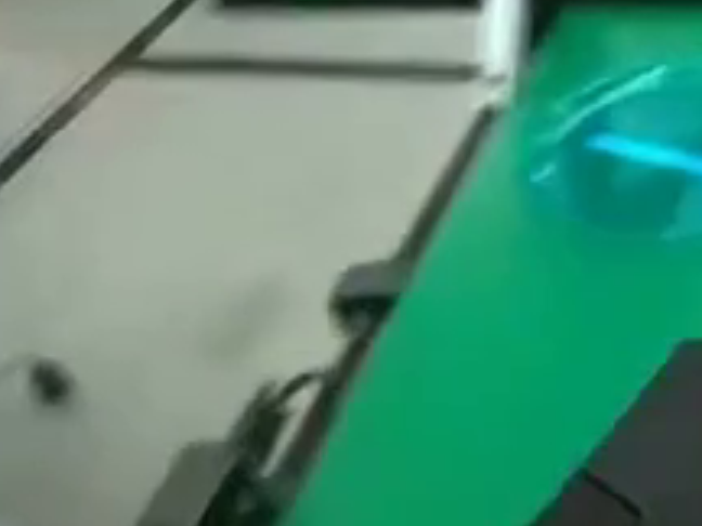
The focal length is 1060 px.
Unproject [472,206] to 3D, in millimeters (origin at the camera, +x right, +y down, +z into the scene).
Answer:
(65, -30, 568)

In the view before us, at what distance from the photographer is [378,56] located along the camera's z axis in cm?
232.7

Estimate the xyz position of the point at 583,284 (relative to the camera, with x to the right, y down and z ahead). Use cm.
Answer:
(11.0, 1.1, 49.9)

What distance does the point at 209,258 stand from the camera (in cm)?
199.0

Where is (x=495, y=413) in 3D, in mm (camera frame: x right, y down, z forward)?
(63, 65, 462)

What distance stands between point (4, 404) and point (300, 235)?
528mm

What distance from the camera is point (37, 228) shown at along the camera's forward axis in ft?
7.326

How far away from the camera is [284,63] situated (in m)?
2.442

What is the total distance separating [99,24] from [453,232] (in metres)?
2.468

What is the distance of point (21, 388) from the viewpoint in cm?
188.5

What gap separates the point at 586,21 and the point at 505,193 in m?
0.169

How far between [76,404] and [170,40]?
1151 mm

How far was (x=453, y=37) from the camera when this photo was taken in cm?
229.3

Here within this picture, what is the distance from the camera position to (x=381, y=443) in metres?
0.472

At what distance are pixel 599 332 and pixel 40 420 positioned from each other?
146.8 cm

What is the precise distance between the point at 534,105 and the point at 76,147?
1927 millimetres

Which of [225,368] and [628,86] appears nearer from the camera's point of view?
[628,86]

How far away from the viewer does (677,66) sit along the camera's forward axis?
0.596m

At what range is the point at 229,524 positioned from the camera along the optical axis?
43.3 cm
